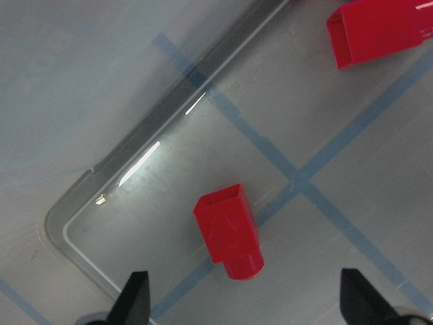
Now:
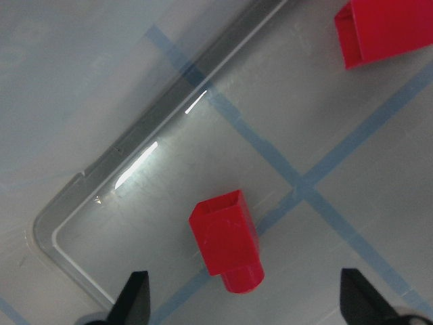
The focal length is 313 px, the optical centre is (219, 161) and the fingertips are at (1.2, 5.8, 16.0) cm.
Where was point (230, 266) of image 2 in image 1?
[232, 254]
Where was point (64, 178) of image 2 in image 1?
[75, 174]
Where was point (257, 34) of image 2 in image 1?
[255, 38]
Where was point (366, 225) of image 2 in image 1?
[361, 217]
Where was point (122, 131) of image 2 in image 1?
[129, 130]
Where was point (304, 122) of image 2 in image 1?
[300, 119]
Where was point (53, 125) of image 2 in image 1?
[70, 124]
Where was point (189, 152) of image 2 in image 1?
[192, 149]
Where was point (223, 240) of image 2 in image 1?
[225, 229]
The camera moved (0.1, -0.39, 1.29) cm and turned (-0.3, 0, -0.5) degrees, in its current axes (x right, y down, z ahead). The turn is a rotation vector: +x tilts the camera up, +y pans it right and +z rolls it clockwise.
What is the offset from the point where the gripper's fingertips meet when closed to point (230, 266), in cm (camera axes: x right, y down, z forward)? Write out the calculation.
Same point in image 1: (232, 254)
Lens distortion: small
Without the rotation = (232, 254) rotated by (0.3, 0, 0.5) degrees = (231, 252)
Parallax in y = 252 - 266 = -14 px
Pixels from centre = 252 - 161 = 91 px
Depth = (focal length · move down - pixels from centre · move ahead) / parallax = (313 · (-0.39) - 91 · 1.29) / (-14) = (-122.07 - 117.39) / (-14) = -239.46 / (-14) = 17.1 cm
Right of the camera = (x - centre x) · depth / focal length = (230 - 219) · 17.1 / 313 = 0.6 cm
Down from the camera = (y - centre y) · depth / focal length = (266 - 161) · 17.1 / 313 = 5.7 cm
From the fingertips = (right, down, depth) - fingertips = (0.6, 5.7, 17.1) - (1.2, 5.8, 16.0) = (-0.6, -0.1, 1.1) cm
Between the fingers? maybe
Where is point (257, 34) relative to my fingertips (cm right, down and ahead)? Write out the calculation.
Same point in image 1: (255, 38)
Lens distortion: small
Without the rotation = (255, 38) rotated by (0.3, 0, 0.5) degrees = (256, 36)
Parallax in y = 36 - 34 = 2 px, too small to triangulate
Estimated depth ≈ 18.7 cm
Right of the camera = (x - centre x) · depth / focal length = (257 - 219) · 18.7 / 313 = 2.3 cm
Down from the camera = (y - centre y) · depth / focal length = (34 - 161) · 18.7 / 313 = -7.6 cm
From the fingertips = (right, down, depth) - fingertips = (2.3, -7.6, 18.7) - (1.2, 5.8, 16.0) = (1.1, -13.4, 2.7) cm
Between the fingers? no
